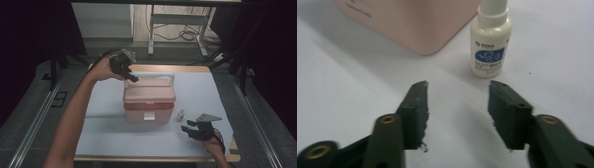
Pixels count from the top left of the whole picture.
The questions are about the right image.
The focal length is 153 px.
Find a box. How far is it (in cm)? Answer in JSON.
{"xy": [412, 24], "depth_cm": 13.6}
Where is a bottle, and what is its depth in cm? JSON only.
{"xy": [490, 45], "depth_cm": 11.1}
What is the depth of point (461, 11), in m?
0.17
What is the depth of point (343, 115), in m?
0.15
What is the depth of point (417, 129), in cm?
7.1
